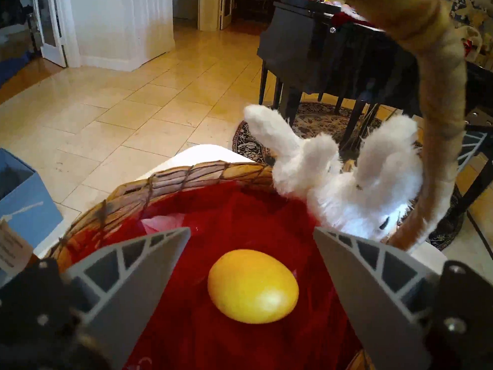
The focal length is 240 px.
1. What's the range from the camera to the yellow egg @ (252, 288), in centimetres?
I'd say 12.5 cm.
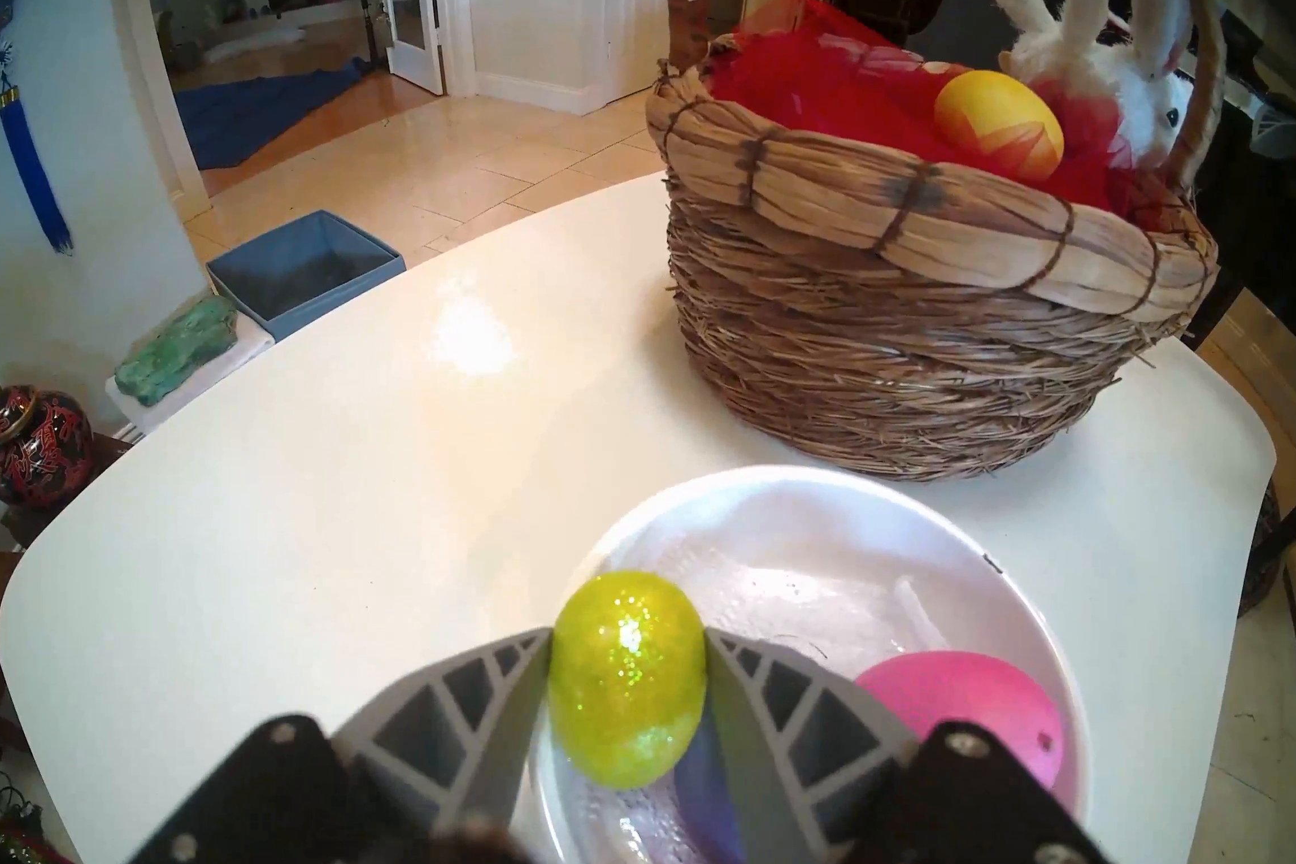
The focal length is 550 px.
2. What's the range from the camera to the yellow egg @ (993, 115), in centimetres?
I'd say 17.3 cm.
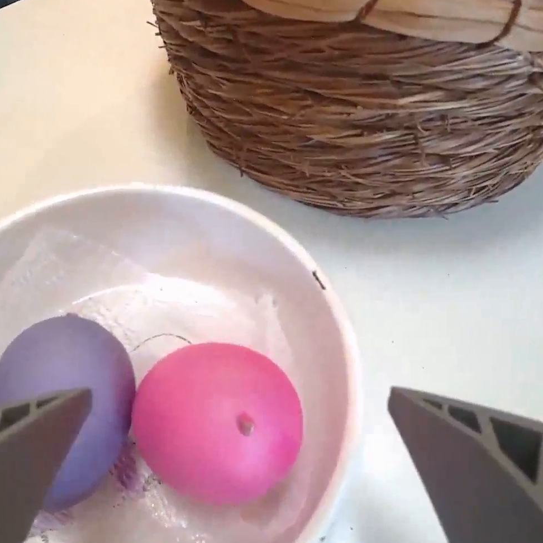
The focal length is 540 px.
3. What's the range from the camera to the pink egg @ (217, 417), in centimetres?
I'd say 12.5 cm.
